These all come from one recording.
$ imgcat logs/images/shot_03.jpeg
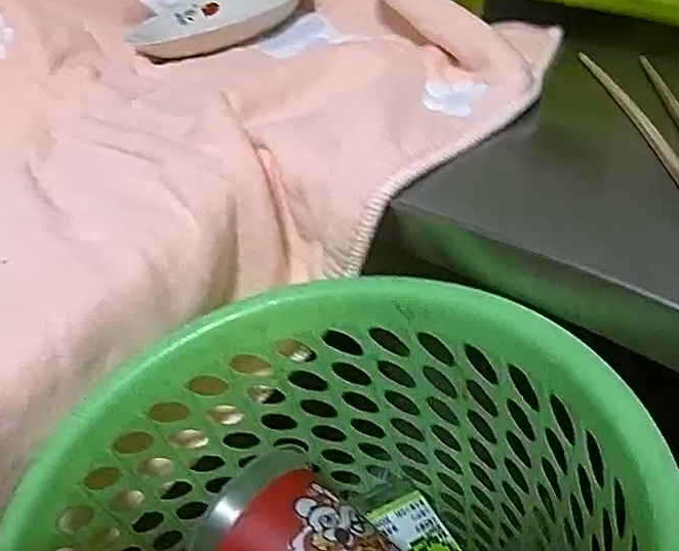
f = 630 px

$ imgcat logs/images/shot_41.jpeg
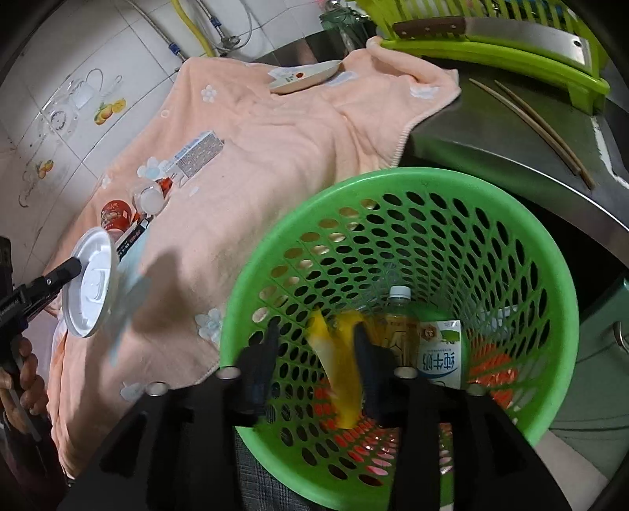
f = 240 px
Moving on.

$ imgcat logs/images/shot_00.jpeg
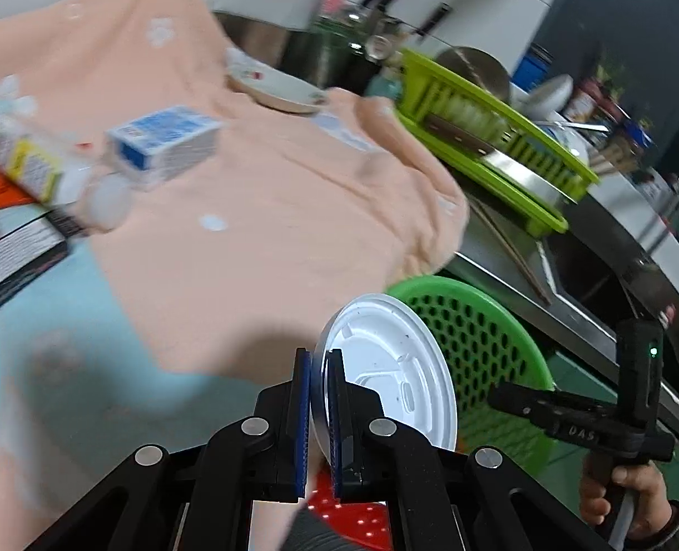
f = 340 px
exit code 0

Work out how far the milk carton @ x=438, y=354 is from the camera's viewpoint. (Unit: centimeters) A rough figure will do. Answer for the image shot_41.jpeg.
about 28 cm

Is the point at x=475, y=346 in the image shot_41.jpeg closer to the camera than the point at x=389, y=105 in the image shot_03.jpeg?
yes

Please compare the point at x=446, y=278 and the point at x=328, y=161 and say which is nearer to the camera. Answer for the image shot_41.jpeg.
the point at x=328, y=161

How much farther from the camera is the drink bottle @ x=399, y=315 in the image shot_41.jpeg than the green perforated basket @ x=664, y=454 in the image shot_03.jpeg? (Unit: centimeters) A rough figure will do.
11 cm

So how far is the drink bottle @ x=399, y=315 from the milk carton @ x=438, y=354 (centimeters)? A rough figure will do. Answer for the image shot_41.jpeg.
about 8 cm

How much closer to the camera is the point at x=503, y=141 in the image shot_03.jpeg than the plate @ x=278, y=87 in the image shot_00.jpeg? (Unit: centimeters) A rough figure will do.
25 cm

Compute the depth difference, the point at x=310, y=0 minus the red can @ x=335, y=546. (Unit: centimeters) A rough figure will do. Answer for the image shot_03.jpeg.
about 32 cm

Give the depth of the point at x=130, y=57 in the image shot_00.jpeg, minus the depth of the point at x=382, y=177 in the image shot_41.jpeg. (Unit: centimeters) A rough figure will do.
12 cm

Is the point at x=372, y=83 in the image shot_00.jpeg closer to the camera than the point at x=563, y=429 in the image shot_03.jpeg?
no

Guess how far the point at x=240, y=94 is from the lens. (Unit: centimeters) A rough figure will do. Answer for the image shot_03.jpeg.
about 37 cm

